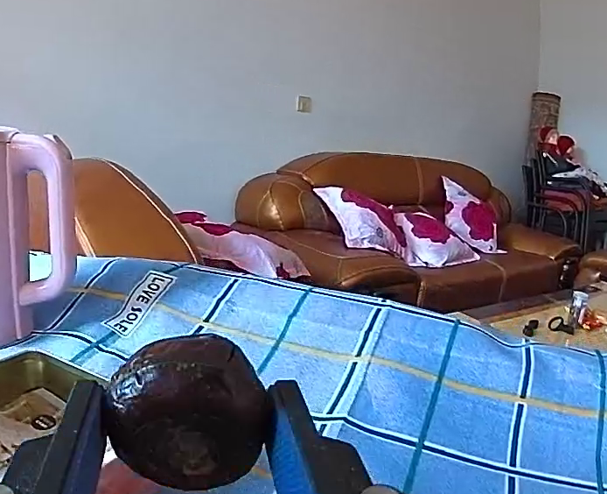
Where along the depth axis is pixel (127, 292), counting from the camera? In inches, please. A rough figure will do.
22 inches.
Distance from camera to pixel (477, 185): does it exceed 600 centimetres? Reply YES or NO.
NO.
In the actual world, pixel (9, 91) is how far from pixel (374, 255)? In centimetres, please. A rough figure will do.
176 centimetres.
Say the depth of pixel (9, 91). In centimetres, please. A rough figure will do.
203 centimetres.
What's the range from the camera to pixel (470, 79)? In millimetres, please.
3734 millimetres.
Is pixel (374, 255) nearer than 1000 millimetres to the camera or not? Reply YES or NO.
NO.
